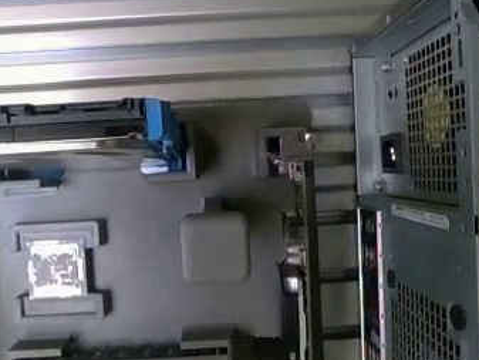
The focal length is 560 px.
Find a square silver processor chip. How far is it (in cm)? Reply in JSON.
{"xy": [56, 266], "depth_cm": 36.1}
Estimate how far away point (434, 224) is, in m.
0.247
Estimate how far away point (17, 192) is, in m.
0.368
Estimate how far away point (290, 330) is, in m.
0.304
